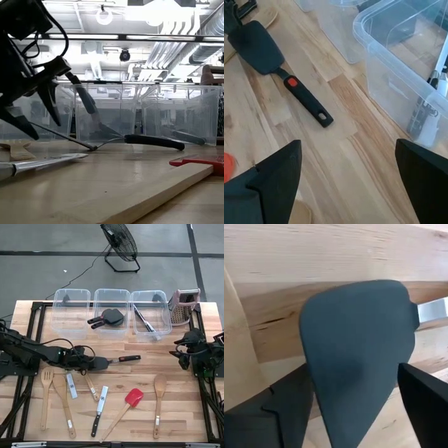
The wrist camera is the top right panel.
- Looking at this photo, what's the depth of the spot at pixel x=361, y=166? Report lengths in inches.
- About 12.4 in
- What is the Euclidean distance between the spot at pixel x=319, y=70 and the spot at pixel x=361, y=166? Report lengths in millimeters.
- About 210 mm
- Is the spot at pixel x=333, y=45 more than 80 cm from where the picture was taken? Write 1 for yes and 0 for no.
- 0
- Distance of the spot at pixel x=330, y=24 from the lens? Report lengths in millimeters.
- About 404 mm
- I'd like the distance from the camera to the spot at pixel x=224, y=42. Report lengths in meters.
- About 0.484 m
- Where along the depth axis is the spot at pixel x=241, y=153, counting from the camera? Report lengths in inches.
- About 13.5 in
